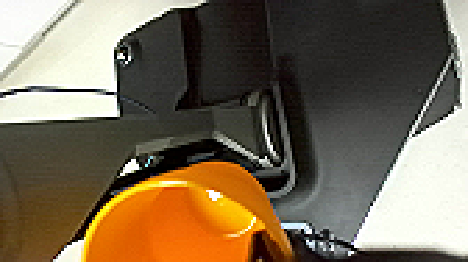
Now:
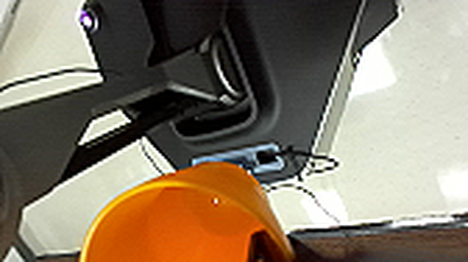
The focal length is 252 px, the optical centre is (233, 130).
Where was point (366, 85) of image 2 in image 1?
[394, 174]
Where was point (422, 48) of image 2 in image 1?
[457, 148]
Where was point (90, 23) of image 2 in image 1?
[123, 58]
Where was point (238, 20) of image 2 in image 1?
[288, 83]
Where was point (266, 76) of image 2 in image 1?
[309, 146]
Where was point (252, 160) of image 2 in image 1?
hidden
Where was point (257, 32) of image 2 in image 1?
[308, 98]
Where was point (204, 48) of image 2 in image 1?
[252, 101]
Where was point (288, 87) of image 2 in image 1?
[334, 163]
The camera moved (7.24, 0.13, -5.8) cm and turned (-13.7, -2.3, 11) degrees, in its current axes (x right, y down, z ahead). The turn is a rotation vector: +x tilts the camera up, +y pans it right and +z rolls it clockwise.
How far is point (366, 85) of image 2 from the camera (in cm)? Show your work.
Same point in image 1: (394, 174)
Lens distortion: small
Corrected for the turn = (394, 174) rotated by (13.7, 2.3, -11) degrees = (409, 81)
Parallax in x = 409 - 366 = 43 px
Pixels from centre = 409 - 233 = 176 px
Depth = (focal length * move right - pixels from centre * move ahead) / parallax = (252 * 7.24 - 176 * (-5.8)) / 43 = (1824.48 - (-1020.8)) / 43 = 2845.28 / 43 = 66.2 cm
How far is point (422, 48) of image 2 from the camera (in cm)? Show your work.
Same point in image 1: (457, 148)
Lens distortion: small
Corrected for the turn = (457, 148) rotated by (13.7, 2.3, -11) degrees = (477, 39)
Parallax in x = 477 - 422 = 55 px
Pixels from centre = 477 - 233 = 244 px
Depth = (focal length * move right - pixels from centre * move ahead) / parallax = (252 * 7.24 - 244 * (-5.8)) / 55 = (1824.48 - (-1415.2)) / 55 = 3239.68 / 55 = 58.9 cm
